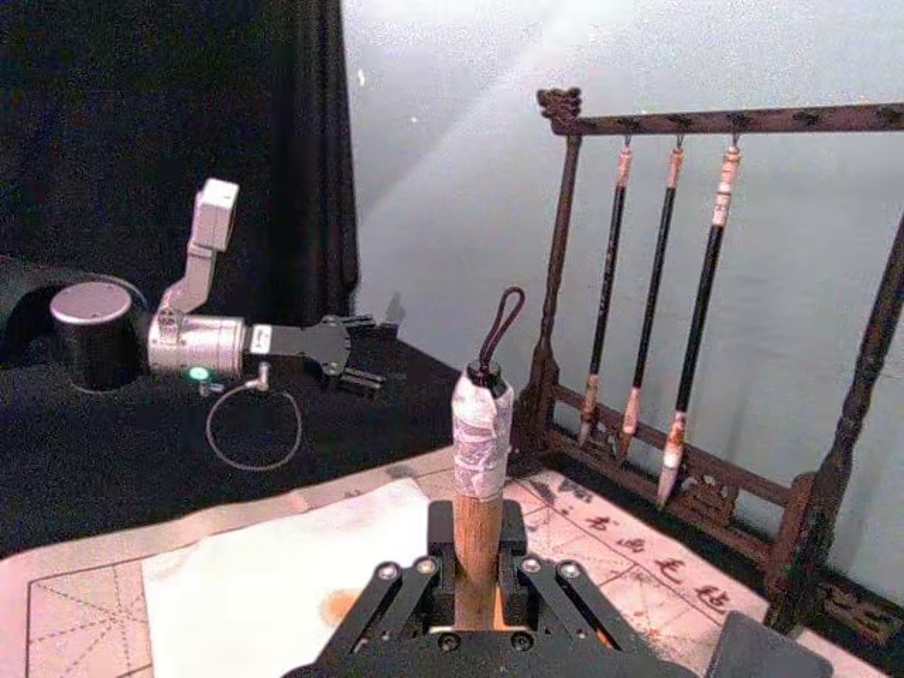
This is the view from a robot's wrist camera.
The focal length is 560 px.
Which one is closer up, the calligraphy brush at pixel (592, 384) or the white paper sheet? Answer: The white paper sheet
